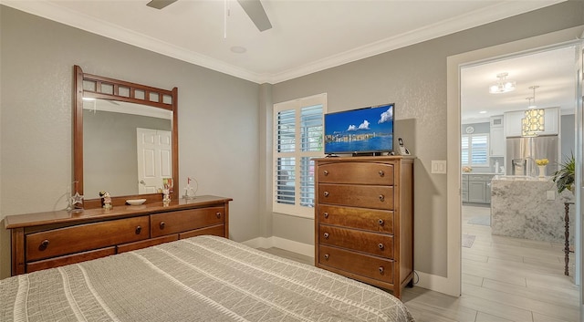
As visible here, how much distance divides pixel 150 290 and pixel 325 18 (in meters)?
2.49

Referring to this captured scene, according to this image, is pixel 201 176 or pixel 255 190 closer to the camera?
pixel 201 176

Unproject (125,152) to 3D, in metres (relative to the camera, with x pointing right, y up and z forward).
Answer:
(-1.70, 0.08, 2.72)

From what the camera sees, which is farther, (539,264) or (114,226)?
(539,264)

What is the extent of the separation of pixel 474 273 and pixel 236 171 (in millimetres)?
3198

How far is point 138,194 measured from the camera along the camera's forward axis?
281 centimetres

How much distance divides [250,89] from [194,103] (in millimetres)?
962

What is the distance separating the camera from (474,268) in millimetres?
3227

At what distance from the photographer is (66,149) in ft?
7.80

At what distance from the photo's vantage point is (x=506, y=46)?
90.8 inches

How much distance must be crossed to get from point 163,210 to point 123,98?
124 cm

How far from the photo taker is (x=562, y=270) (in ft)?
10.2

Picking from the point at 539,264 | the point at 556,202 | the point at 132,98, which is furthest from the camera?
the point at 556,202

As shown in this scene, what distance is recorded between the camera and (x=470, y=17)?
96.0 inches

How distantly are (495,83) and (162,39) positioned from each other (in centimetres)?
533

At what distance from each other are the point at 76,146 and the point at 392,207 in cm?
293

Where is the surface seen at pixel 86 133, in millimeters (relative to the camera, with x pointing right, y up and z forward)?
(-1925, 256, 2484)

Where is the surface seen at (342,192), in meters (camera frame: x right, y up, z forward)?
(0.52, -0.32, 2.73)

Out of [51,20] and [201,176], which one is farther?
[201,176]

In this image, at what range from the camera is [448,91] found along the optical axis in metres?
2.59

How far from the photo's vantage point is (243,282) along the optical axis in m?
1.16

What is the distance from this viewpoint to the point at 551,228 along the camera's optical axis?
13.8 ft

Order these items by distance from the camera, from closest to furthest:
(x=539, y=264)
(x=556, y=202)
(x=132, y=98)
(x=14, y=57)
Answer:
(x=14, y=57)
(x=132, y=98)
(x=539, y=264)
(x=556, y=202)
